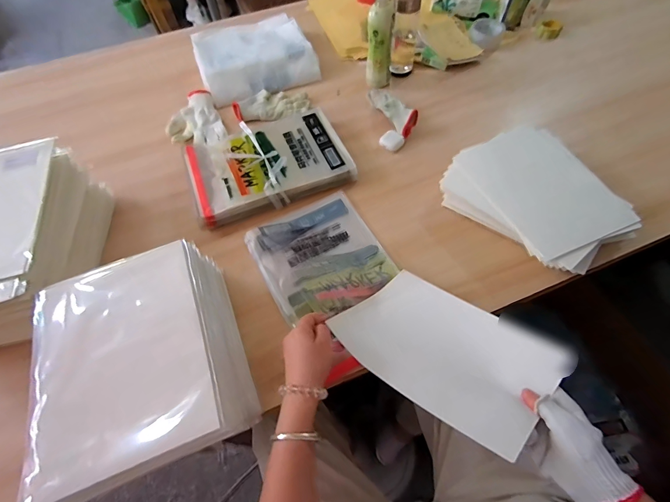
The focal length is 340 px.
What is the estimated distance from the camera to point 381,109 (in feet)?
2.70

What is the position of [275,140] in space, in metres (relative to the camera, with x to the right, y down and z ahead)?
(-0.132, -0.247, 0.770)

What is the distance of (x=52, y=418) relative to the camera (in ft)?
1.29

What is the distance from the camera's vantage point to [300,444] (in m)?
0.37

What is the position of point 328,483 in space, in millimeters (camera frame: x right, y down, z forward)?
(-10, 354, 523)

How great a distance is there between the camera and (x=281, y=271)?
24.76 inches

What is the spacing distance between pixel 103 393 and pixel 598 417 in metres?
1.08

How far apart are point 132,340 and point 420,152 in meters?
0.67

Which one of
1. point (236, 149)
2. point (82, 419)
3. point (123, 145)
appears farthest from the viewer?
point (123, 145)

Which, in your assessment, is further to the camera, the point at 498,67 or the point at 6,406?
the point at 498,67

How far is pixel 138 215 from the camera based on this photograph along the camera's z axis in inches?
28.24

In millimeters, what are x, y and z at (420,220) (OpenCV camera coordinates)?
(168, -60, 676)

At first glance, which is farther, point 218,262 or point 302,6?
point 302,6

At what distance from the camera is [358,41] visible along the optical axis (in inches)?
39.38

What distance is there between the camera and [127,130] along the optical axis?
899 millimetres

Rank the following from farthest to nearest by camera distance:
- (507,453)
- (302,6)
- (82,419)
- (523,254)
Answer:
1. (302,6)
2. (523,254)
3. (82,419)
4. (507,453)

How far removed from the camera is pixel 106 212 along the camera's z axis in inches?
27.84

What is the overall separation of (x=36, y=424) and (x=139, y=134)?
72.8 cm

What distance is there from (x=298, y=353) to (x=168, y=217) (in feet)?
1.53

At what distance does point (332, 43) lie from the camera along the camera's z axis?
103.1cm

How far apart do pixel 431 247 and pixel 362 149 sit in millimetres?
289

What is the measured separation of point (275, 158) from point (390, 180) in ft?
0.83

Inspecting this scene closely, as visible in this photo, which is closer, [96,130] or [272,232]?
[272,232]
